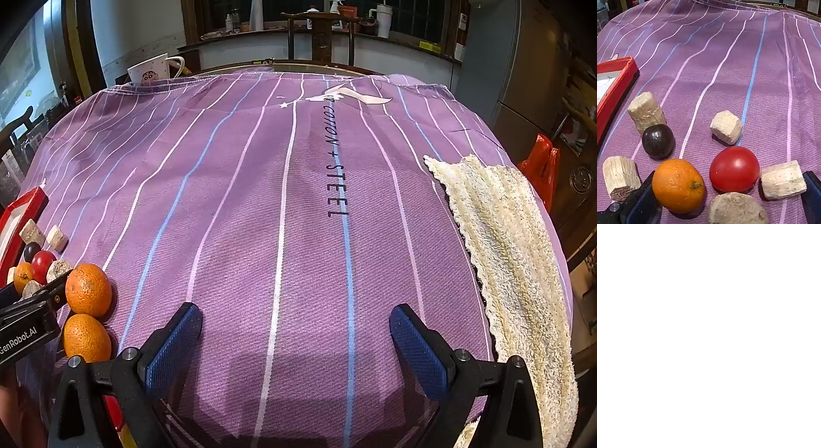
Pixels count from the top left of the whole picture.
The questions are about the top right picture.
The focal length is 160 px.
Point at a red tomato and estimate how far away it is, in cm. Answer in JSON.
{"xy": [734, 168], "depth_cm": 9.2}
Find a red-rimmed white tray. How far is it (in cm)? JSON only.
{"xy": [601, 117], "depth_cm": 12.0}
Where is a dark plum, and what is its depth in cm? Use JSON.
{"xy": [657, 140], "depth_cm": 11.0}
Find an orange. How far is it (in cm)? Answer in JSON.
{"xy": [678, 185], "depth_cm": 8.1}
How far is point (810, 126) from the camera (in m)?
0.134
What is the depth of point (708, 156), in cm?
12.0
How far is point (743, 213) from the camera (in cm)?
7.4
